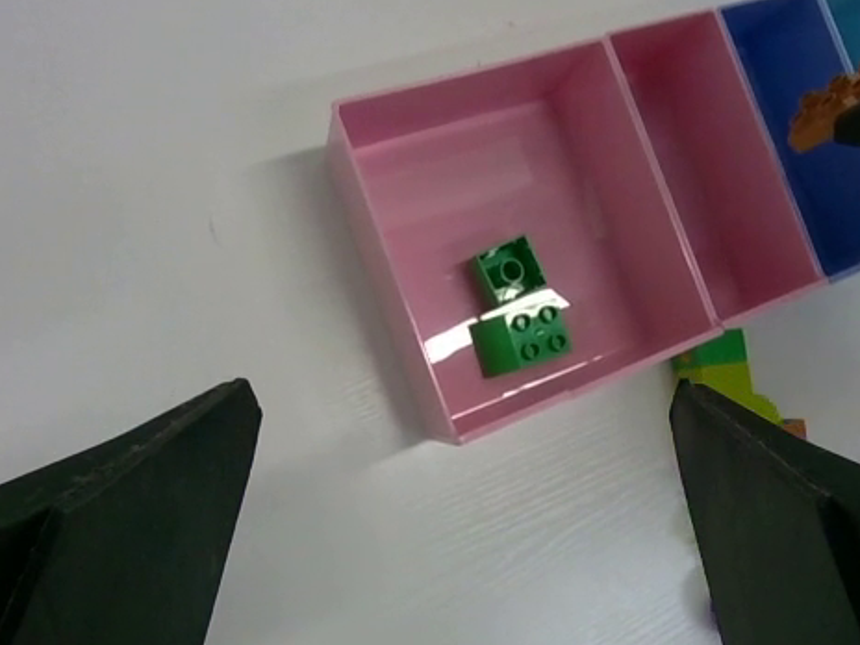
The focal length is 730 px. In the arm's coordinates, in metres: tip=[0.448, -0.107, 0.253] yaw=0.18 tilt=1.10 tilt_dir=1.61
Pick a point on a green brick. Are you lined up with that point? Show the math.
Green brick: pixel (521, 338)
Where the gripper would land if lowered straight down: (356, 437)
Error right in the picture ≈ 0.084 m
Error up in the picture ≈ 0.053 m
Picture right, in the arm's axes = (cos(yaw), sin(yaw)) = (cos(0.18), sin(0.18)) = (0.984, 0.179)
Picture up, in the arm's axes = (-sin(yaw), cos(yaw)) = (-0.179, 0.984)
Move = error right · picture right + error up · picture up = 0.084 · (0.984, 0.179) + 0.053 · (-0.179, 0.984) = (0.073, 0.067) m
Target = tip + move = (0.448, -0.107) + (0.073, 0.067) = (0.521, -0.040) m
Length of the move = √(0.073² + 0.067²) = 0.099 m
Lined up (within 0.02 m)? 0.099 ≥ 0.02, so no
